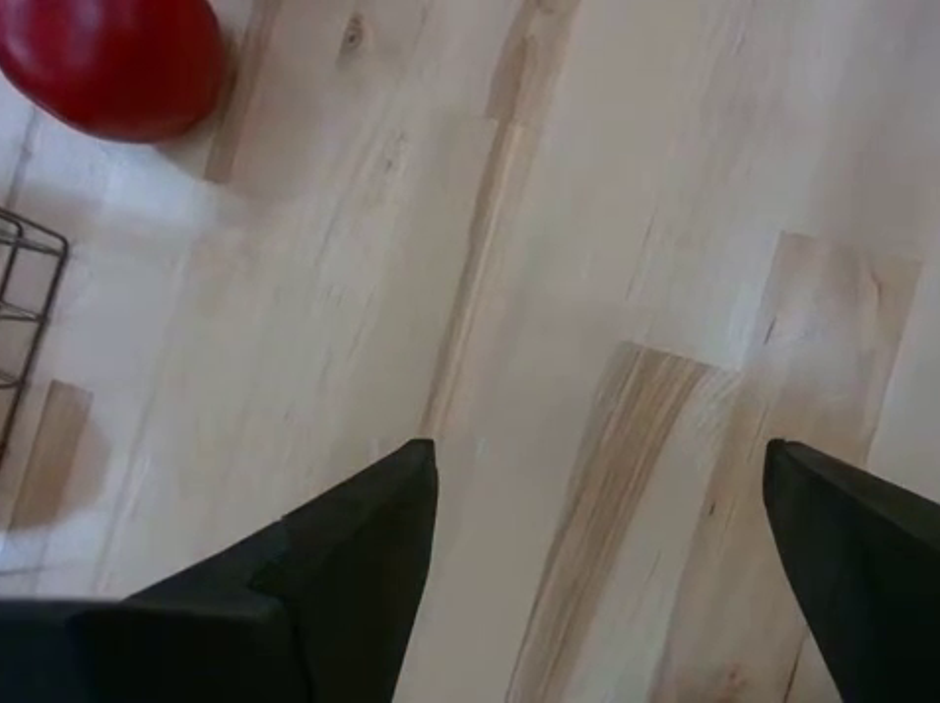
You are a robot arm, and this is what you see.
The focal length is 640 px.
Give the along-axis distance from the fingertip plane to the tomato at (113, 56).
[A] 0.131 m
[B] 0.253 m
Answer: [A] 0.131 m
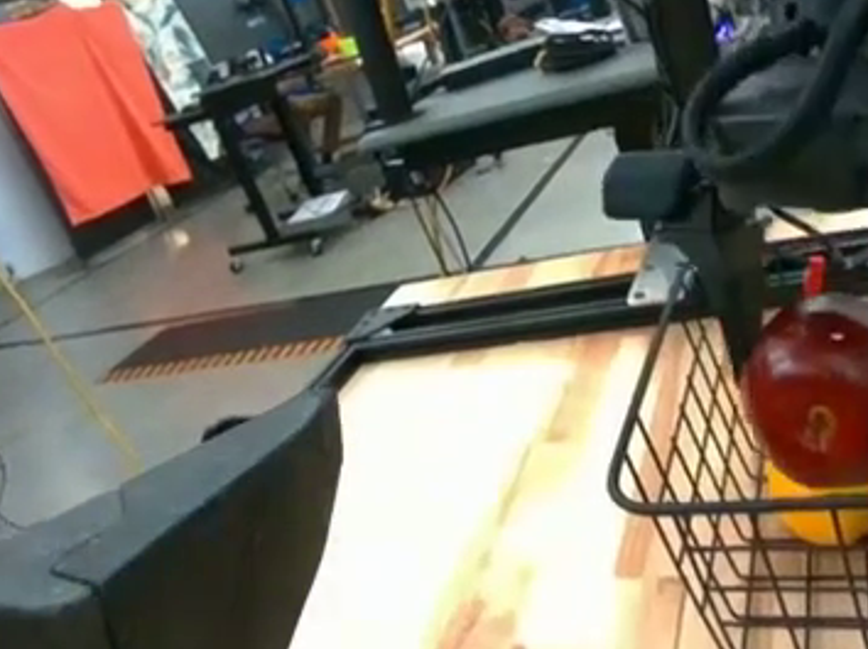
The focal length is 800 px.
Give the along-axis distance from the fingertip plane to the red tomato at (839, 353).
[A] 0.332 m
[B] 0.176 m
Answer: [B] 0.176 m
